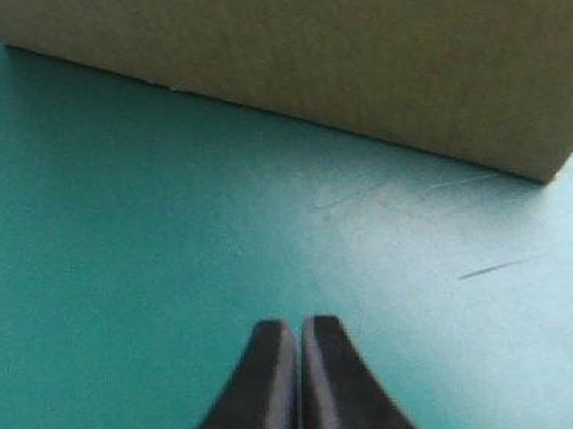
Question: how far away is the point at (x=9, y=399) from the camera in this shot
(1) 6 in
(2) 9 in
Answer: 2

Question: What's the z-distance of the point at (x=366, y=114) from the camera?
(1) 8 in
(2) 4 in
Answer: 1

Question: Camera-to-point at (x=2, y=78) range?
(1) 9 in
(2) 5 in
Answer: 1

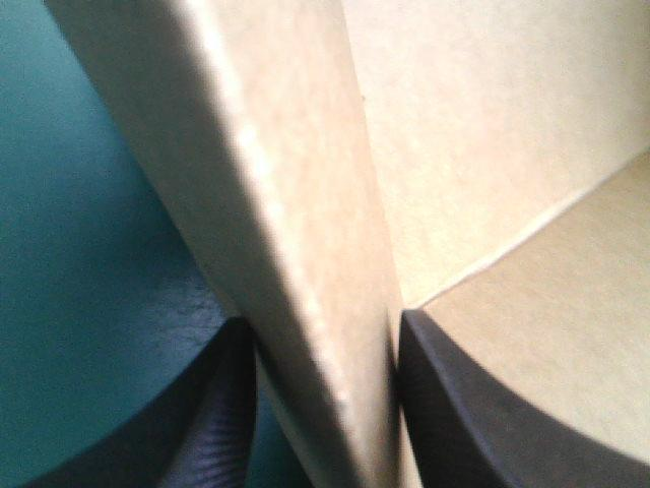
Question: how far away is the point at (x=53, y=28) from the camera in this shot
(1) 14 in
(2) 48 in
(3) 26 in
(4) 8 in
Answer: 4

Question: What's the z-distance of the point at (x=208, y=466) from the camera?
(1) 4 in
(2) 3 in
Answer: 2

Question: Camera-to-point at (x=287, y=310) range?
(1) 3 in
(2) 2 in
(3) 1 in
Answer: 1

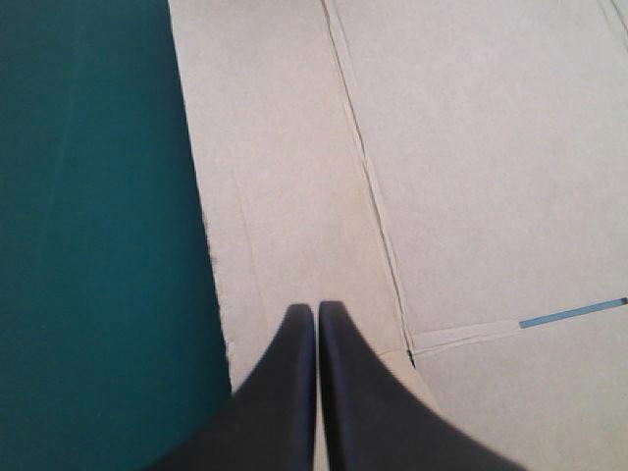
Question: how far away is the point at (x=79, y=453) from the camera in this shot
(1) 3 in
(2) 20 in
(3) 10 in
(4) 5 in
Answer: 3

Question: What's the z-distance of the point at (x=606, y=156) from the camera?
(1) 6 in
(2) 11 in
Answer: 2

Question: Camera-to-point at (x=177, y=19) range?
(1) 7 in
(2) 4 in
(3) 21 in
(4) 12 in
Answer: 4

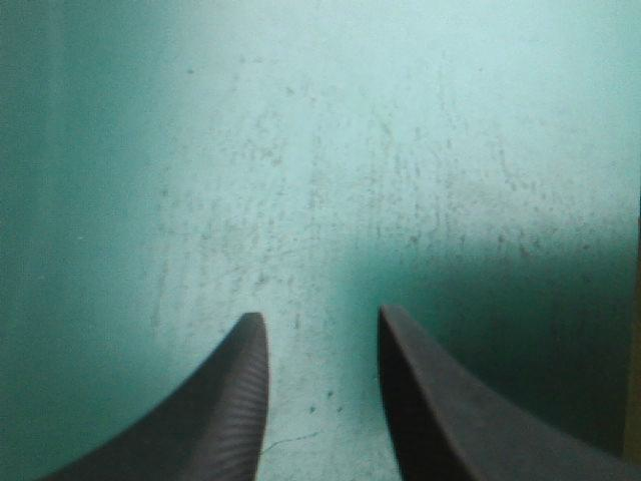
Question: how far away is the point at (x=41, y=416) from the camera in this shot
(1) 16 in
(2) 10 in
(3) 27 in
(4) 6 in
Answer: 2

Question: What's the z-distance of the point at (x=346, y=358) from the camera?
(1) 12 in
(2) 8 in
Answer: 1

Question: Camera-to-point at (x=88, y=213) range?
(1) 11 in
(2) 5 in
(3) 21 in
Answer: 1

